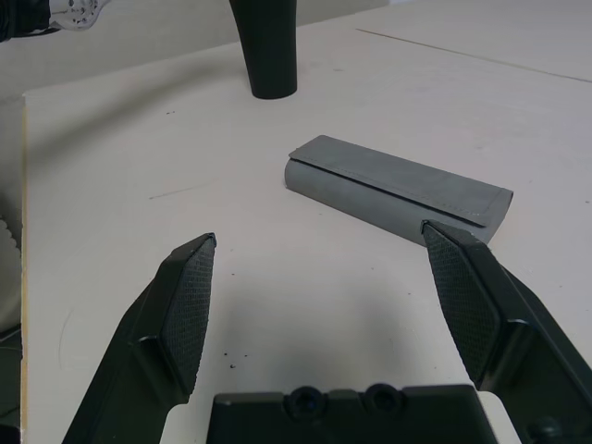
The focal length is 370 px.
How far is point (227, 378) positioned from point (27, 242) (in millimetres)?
191

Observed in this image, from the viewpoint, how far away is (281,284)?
0.22 metres

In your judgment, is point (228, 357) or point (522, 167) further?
point (522, 167)

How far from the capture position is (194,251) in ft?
0.36

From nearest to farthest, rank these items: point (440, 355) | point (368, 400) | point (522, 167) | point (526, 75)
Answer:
point (368, 400) < point (440, 355) < point (522, 167) < point (526, 75)

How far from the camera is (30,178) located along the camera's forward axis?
0.33 m

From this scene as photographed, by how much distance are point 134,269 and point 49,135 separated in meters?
0.26

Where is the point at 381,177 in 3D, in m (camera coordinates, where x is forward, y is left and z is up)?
(0.246, -0.061, 0.030)

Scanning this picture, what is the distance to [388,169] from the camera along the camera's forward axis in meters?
0.25

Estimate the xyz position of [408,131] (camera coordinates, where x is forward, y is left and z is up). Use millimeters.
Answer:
(342, -110, 85)

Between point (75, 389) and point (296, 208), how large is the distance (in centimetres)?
17.1

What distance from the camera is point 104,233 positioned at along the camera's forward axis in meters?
0.27

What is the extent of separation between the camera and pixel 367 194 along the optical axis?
24.2 centimetres

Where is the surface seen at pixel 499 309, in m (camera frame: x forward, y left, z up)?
(0.080, -0.046, -0.019)

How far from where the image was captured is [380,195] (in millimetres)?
237

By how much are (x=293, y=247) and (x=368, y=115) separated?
19.8 cm

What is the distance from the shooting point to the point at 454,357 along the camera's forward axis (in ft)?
0.59

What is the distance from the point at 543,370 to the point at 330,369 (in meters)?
0.12

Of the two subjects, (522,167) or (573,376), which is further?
(522,167)

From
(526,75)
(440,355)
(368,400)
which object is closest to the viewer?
(368,400)

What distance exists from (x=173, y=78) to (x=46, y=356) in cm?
41.1

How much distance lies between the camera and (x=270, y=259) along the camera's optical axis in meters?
0.23

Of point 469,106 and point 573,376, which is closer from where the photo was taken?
point 573,376
